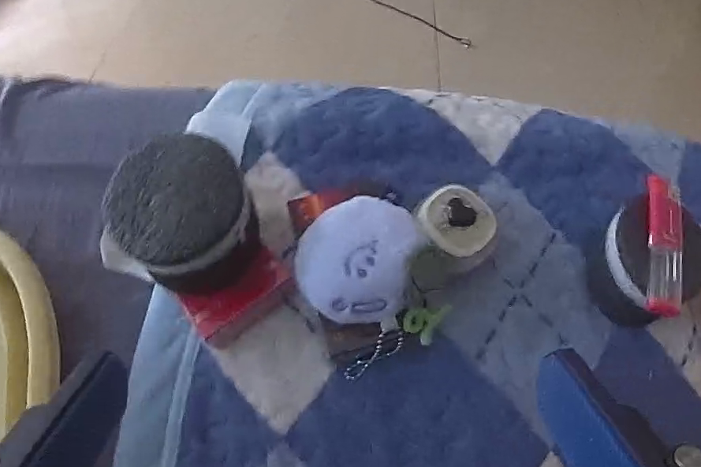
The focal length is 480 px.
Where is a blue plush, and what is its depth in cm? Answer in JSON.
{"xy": [356, 258], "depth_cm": 21.2}
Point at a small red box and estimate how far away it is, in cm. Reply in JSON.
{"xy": [242, 308], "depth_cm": 23.6}
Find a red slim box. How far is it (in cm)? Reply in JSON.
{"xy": [663, 244], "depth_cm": 21.3}
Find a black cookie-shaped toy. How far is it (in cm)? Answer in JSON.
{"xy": [177, 215], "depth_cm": 20.5}
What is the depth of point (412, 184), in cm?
29.6
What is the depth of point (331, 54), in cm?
108.2
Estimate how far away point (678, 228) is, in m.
0.22
